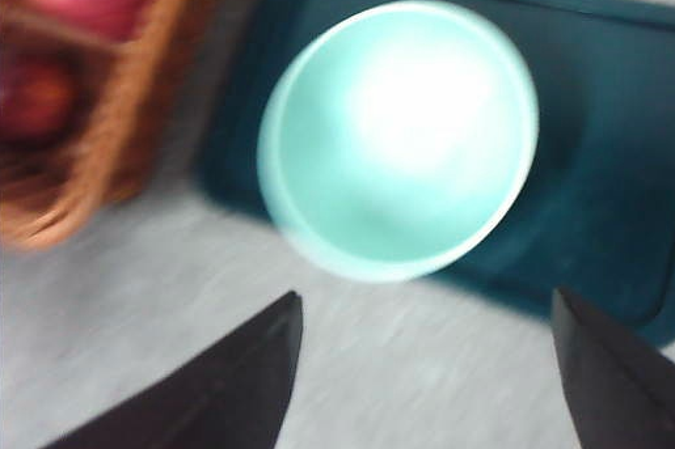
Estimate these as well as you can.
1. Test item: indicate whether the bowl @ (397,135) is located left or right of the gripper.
left
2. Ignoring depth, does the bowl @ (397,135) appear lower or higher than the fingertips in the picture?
higher
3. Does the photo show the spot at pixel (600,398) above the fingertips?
no
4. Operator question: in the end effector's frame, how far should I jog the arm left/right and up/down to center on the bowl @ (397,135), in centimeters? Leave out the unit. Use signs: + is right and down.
-1.5, 2.6
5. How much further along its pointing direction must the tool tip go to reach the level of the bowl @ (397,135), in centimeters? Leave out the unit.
19.6
